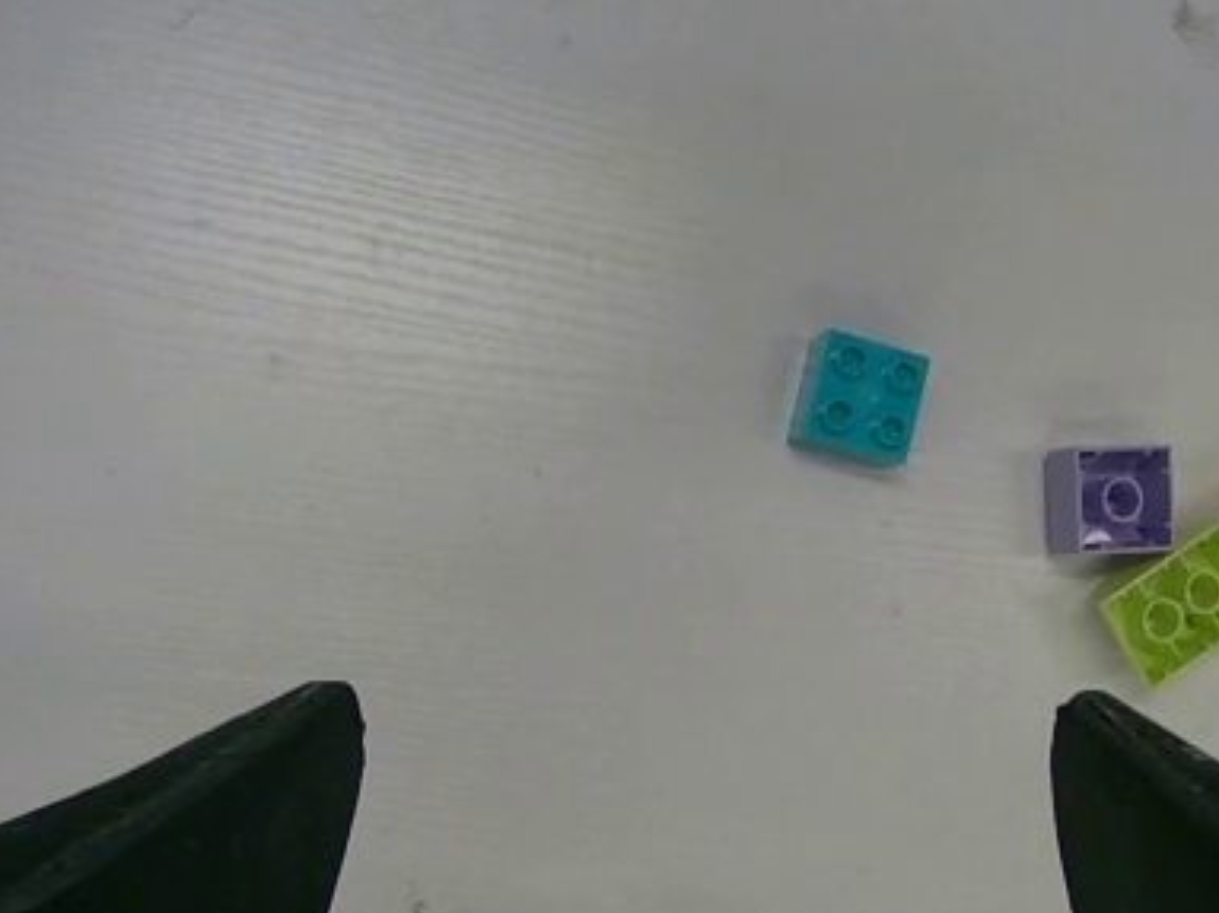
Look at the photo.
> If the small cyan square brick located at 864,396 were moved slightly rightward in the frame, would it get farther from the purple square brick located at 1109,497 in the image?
no
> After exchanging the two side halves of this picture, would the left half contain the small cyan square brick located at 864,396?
yes
